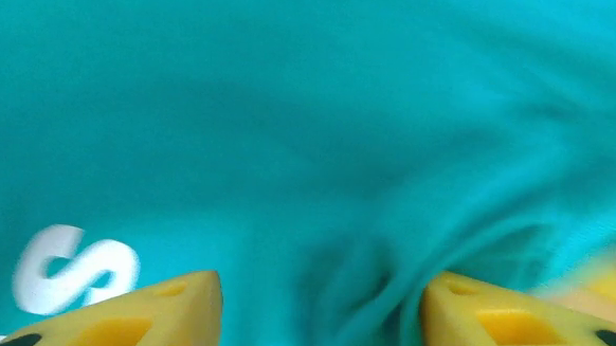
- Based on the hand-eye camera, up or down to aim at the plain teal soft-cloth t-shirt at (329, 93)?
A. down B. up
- B.
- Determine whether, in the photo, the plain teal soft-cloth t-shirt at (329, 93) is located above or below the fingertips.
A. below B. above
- B.
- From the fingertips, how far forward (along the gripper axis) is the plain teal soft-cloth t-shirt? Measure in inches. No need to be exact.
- 3 in.
